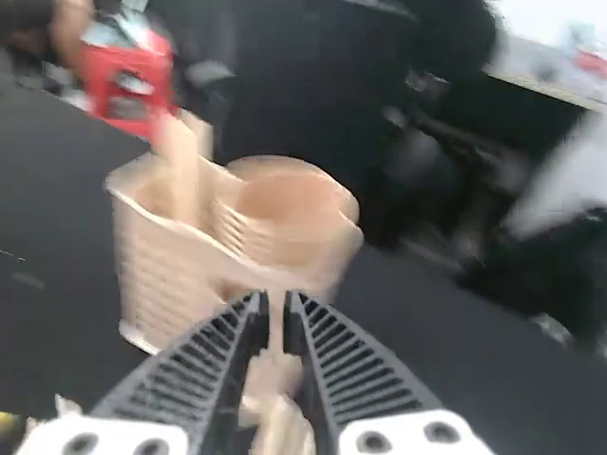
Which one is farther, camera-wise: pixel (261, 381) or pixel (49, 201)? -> Pixel (49, 201), I'd say.
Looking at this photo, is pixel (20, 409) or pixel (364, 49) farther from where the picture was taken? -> I think pixel (364, 49).
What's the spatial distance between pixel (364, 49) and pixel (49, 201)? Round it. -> Somewhere around 0.48 meters.
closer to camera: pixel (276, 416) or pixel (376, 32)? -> Pixel (276, 416), I think.
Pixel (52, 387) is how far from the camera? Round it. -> The depth is 0.32 meters.
